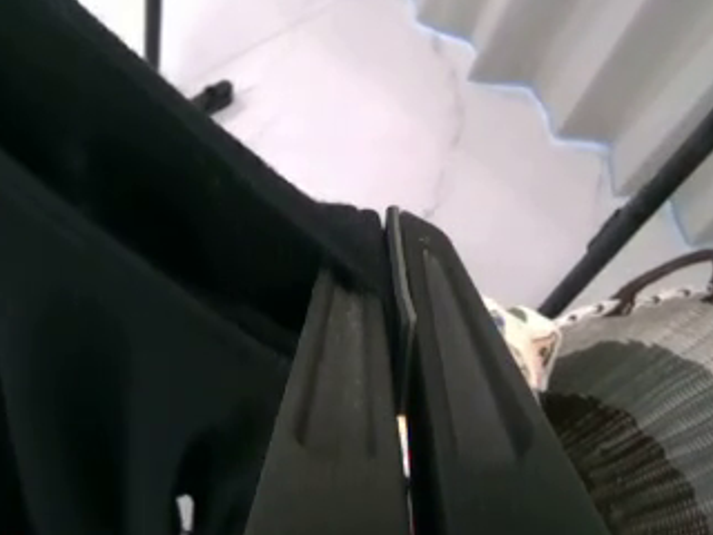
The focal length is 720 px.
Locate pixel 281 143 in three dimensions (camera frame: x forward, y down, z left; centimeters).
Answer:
(138.8, -23.8, 14.4)

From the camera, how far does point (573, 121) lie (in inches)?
61.73

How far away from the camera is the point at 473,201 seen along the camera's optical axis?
1435mm

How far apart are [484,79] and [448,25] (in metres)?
0.158

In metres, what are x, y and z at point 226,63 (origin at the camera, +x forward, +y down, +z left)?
(1.464, -0.417, 0.267)

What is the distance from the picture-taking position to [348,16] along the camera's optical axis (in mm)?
1638

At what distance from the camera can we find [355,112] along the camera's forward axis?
148.4cm

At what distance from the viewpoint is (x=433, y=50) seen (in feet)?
5.412

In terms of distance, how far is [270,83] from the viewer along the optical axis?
146.5 centimetres

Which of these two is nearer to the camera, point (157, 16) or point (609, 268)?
point (157, 16)

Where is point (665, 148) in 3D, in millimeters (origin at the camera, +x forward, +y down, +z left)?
(1442, -235, -606)

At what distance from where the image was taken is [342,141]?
4.698 feet

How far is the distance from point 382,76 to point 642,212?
3.034ft

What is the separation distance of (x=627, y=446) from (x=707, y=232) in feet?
2.057

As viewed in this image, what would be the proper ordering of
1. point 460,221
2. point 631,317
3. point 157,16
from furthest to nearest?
point 460,221 > point 157,16 > point 631,317

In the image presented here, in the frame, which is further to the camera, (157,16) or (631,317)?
(157,16)

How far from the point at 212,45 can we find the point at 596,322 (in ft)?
3.368

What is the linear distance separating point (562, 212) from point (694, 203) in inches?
10.78

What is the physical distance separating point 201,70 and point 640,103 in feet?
2.934

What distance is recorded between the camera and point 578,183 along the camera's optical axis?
1.538 meters

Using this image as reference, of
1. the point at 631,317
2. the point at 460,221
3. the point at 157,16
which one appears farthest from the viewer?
the point at 460,221

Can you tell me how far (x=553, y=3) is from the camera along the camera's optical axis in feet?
4.890

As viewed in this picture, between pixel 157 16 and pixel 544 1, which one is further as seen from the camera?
pixel 544 1
